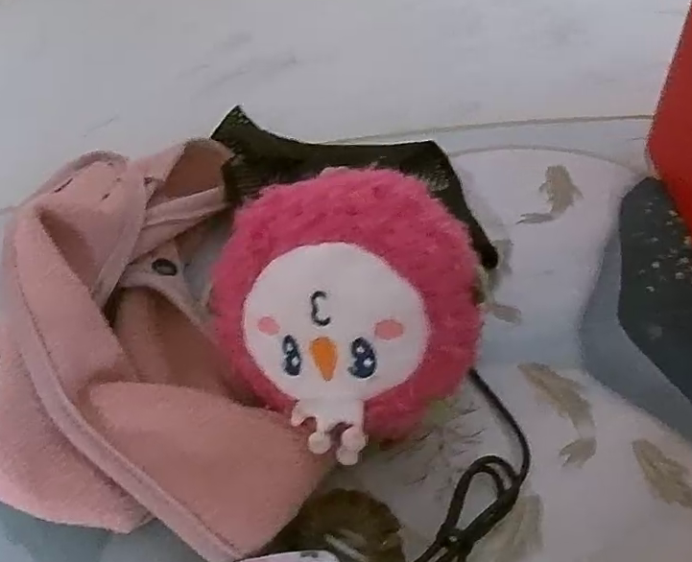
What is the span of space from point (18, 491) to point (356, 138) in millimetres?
252

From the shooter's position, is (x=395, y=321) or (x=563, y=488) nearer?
(x=395, y=321)

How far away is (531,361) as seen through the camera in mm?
294

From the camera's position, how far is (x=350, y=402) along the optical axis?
0.764 ft

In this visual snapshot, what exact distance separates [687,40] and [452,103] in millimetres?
144

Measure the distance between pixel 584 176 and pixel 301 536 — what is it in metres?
0.246

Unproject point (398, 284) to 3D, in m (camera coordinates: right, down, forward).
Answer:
(0.016, 0.001, 0.222)

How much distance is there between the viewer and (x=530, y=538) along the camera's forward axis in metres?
0.243

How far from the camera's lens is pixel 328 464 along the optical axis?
0.239 meters

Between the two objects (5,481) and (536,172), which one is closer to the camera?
(5,481)

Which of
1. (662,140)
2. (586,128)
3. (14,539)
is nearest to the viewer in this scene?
(14,539)

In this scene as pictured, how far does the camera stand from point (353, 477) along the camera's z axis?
0.854 ft

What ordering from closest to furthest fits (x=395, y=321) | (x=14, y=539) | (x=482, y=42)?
(x=395, y=321), (x=14, y=539), (x=482, y=42)

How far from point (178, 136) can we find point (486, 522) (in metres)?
0.274

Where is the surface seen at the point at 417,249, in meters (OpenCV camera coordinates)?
(0.022, -0.010, 0.223)

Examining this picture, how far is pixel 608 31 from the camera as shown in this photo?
18.77 inches

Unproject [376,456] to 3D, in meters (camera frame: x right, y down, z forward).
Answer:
(0.011, 0.066, 0.266)

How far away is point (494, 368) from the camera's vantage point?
291 mm

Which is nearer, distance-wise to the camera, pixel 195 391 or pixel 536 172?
pixel 195 391

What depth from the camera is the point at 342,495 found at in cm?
23.6

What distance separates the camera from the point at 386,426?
0.772 feet

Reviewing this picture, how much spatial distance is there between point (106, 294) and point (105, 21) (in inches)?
12.51

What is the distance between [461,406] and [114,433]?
0.134 m
